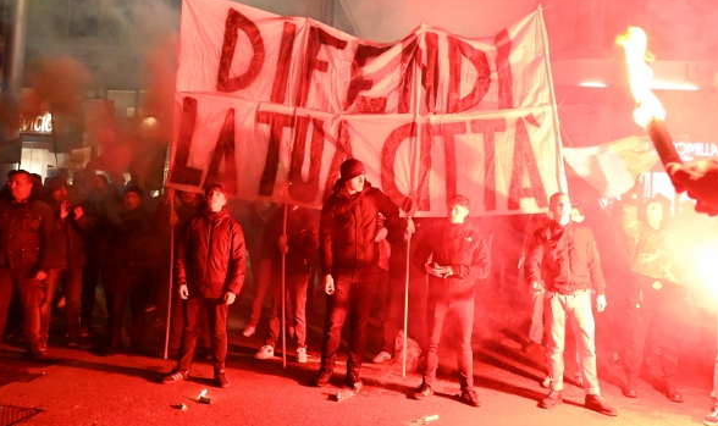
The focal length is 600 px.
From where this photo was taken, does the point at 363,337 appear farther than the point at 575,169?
No

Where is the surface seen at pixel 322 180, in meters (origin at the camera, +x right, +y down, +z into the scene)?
(-0.40, -0.36, 6.58)

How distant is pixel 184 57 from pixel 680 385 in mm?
6386

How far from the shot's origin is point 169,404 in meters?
5.04

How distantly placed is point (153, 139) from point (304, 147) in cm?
456

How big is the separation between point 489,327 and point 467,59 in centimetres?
373

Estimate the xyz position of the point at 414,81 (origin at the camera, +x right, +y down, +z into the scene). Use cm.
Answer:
(62, -146, 664)

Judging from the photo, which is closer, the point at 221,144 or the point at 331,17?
the point at 221,144

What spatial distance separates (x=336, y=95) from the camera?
6.71 metres

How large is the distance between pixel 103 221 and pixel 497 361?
4.89 m

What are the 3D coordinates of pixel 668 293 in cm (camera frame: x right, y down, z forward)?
(324, 84, 626)

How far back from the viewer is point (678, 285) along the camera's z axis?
20.6 feet

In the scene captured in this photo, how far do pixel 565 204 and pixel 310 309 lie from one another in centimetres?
425

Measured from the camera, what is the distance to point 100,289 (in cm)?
1090

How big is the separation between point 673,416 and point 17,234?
6.61m

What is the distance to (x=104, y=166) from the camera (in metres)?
9.82

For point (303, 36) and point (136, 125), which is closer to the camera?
point (303, 36)

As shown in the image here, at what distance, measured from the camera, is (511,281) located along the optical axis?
9498 mm

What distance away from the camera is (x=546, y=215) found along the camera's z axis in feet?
23.1

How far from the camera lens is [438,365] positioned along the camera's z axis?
670 centimetres

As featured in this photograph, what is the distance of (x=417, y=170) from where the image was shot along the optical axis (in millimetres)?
6477

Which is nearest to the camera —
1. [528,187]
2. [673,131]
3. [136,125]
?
[528,187]

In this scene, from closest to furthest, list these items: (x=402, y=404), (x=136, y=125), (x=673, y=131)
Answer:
(x=402, y=404)
(x=136, y=125)
(x=673, y=131)
